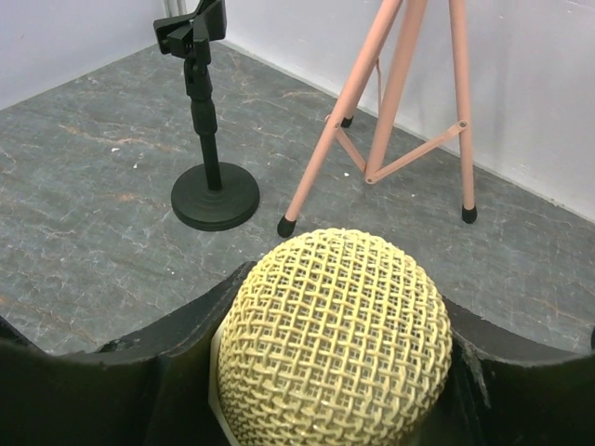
camera-to-pixel (594, 138) distance - 50 centimetres
nearer to lens (pixel (577, 69) / pixel (357, 412)) - Pixel (357, 412)
pixel (139, 71) camera range - 70 centimetres
